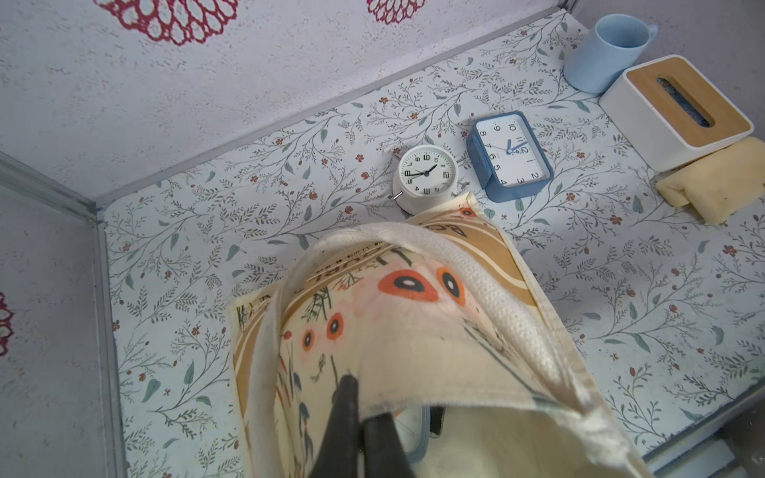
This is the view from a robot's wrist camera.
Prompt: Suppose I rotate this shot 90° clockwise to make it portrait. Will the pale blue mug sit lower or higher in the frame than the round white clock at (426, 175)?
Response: lower

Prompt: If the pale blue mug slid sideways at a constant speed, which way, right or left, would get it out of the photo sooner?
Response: right

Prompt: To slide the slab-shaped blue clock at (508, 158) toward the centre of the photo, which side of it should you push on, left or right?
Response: right

